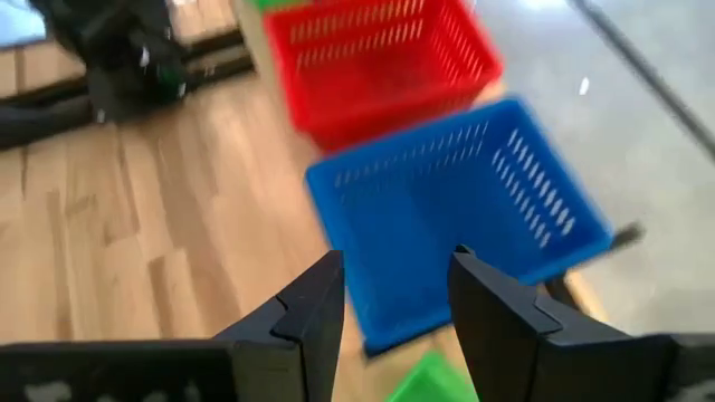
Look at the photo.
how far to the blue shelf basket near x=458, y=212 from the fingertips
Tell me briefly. Estimated at 179mm.
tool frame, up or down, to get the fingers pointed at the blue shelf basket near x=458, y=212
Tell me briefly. Move down.
